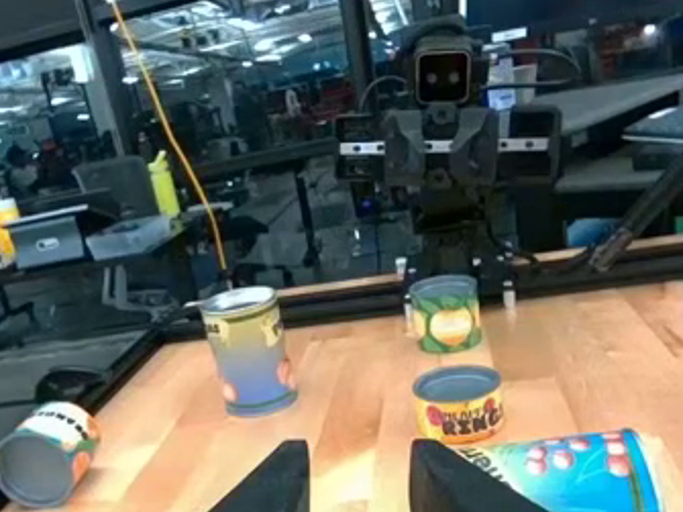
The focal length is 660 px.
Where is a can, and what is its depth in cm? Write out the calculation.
Location: (241, 311)
Edge pixels: (235, 289), (265, 412)
Size in the image = sqrt((265 - 235)^2 + (412 - 289)^2) = 127 px
Real size ≈ 11.3 cm
Depth = focal length * real size / size in the image = 660 * 11.3 / 127 = 58.7 cm
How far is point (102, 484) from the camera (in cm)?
51.9
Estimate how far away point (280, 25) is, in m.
3.28
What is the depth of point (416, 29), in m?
0.59
